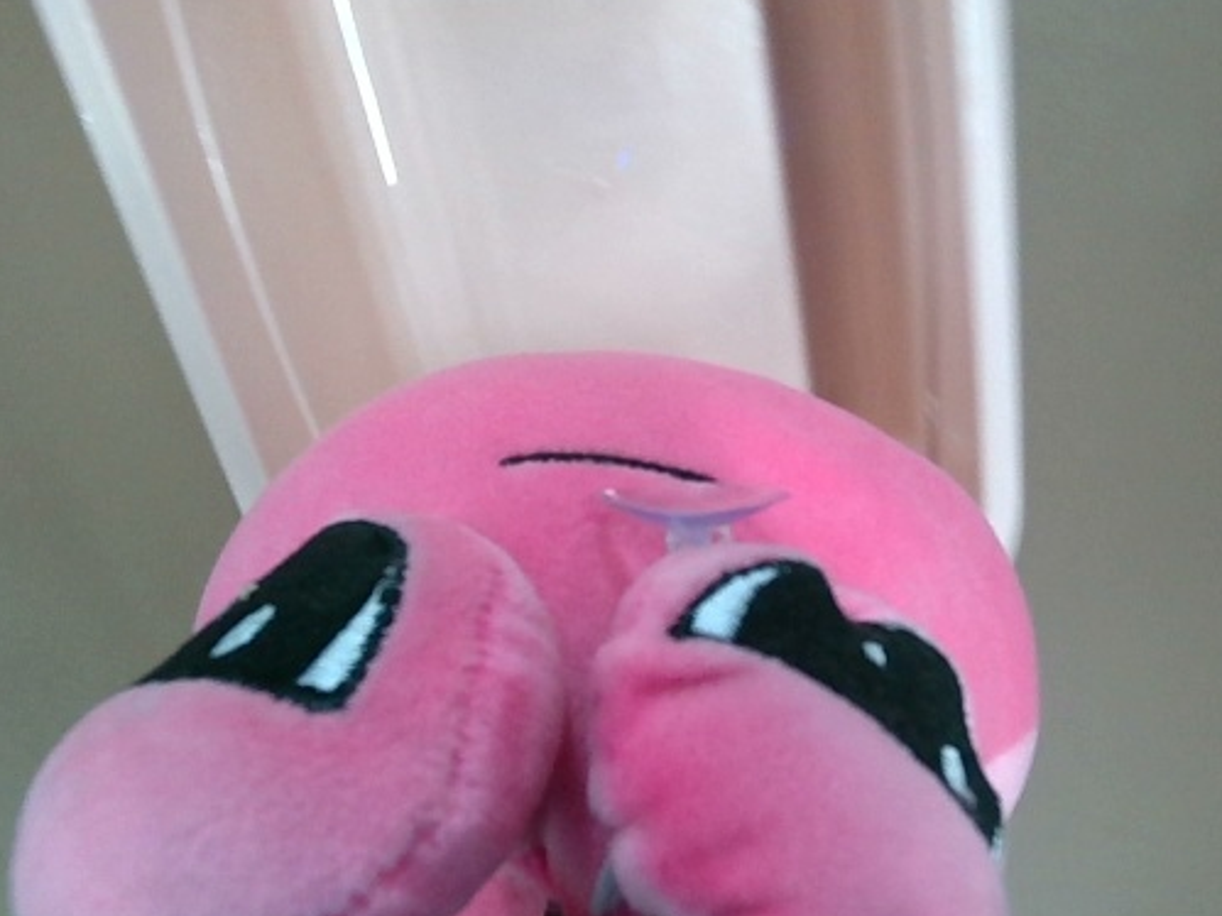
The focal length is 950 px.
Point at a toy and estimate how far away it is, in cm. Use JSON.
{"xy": [461, 709], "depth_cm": 10.6}
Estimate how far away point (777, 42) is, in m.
0.36
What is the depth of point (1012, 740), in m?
0.20
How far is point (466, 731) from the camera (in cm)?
10.5
